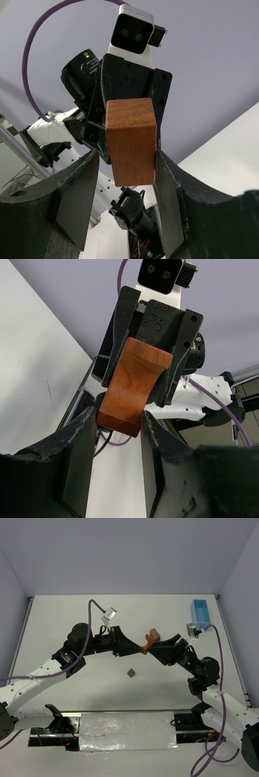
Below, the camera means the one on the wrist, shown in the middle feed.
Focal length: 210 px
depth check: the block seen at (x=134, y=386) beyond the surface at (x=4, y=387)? no
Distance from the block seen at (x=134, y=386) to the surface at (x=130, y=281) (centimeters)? ~53.2 centimeters
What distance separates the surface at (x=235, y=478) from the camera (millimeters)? ~31 millimeters
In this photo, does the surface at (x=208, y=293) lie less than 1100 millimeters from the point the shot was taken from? yes
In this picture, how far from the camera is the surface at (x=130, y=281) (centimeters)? ~58.8 centimeters
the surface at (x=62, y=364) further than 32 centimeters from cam yes
